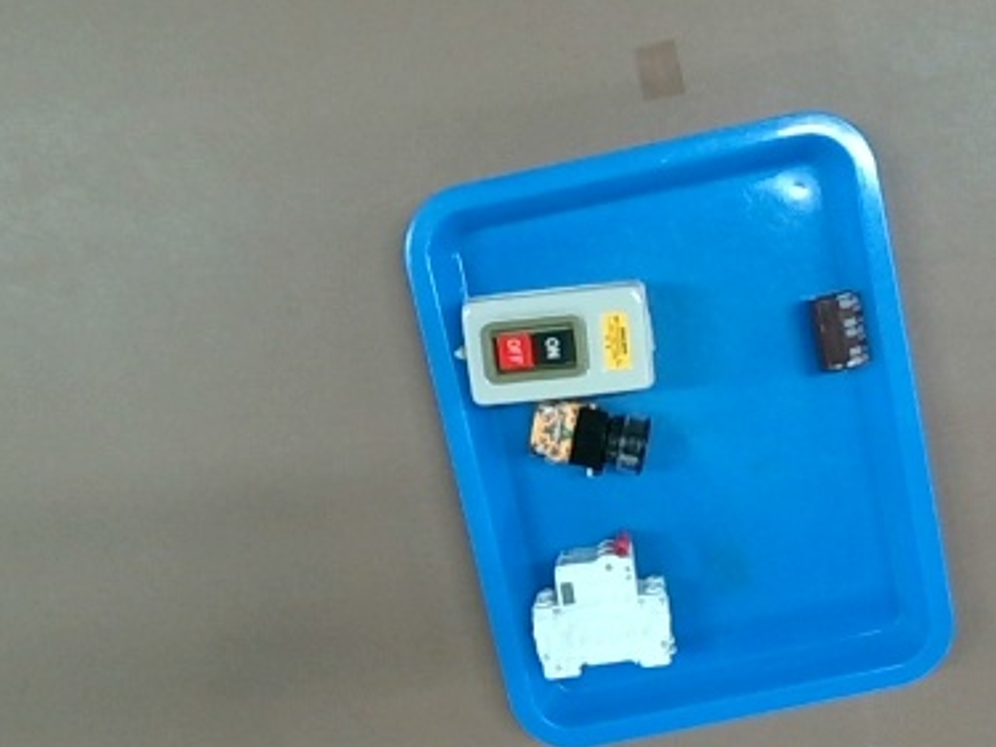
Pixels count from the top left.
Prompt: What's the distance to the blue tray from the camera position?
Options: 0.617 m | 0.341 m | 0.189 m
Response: 0.617 m

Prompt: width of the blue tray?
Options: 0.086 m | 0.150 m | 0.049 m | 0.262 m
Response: 0.262 m

